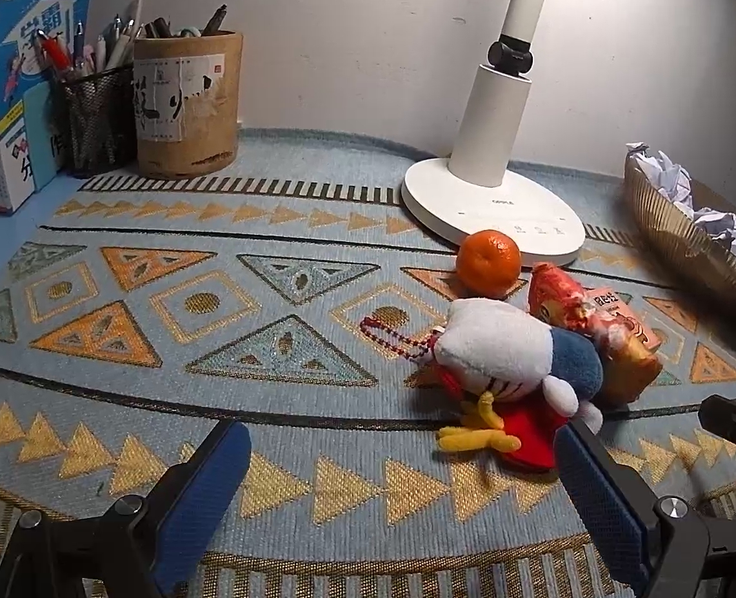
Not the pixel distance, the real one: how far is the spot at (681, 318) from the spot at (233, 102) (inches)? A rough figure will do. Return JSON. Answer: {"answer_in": 17}
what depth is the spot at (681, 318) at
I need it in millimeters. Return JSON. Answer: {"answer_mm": 254}
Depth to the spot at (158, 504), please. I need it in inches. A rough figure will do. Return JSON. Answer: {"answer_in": 3}
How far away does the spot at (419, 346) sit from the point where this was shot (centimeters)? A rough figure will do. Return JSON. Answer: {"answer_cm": 20}
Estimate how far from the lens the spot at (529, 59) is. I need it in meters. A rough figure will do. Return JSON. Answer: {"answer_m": 0.26}
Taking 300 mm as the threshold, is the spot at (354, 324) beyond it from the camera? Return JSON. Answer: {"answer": false}
